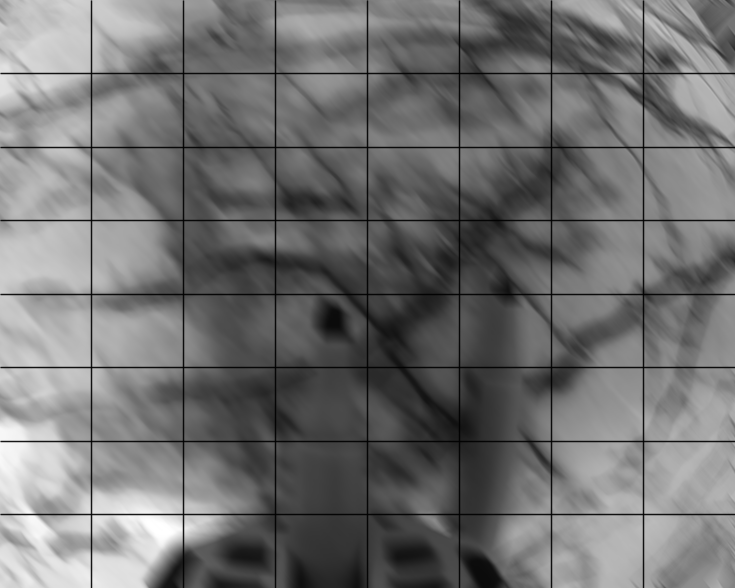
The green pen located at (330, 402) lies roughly 3.7 centimeters from the fingertips.
